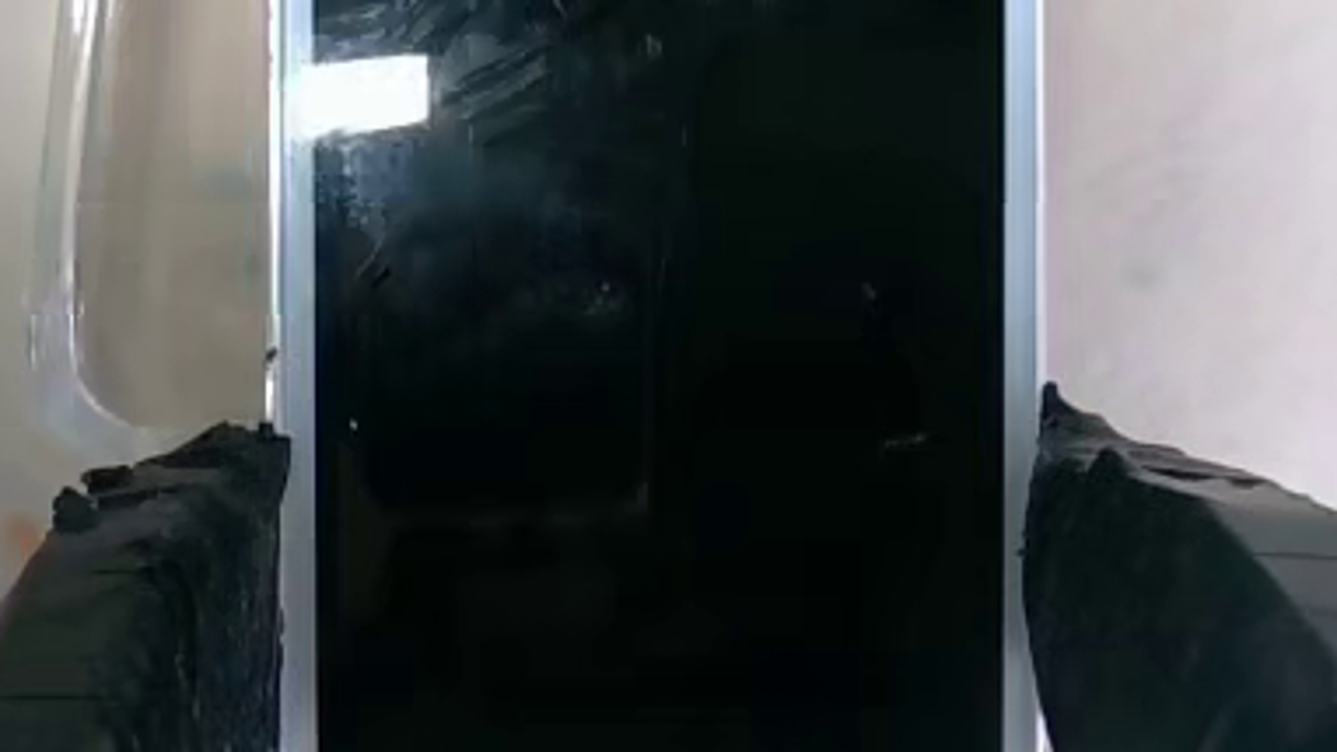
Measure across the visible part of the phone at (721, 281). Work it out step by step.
Physical size ≈ 5.1 cm
Endpoints: (278, 281), (1034, 281)
Size in the image = 1034 − 278 = 756 px
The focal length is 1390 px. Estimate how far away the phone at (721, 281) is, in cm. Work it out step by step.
Distance from the camera = focal length × physical size / size in the image = 1390 × 5.1 / 756 = 9.4 cm
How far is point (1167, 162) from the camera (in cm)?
11.3
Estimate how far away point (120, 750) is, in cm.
6.2
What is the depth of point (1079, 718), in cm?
8.9
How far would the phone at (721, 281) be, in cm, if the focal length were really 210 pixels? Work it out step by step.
Distance from the camera = focal length × physical size / size in the image = 210 × 5.1 / 756 = 1.4 cm
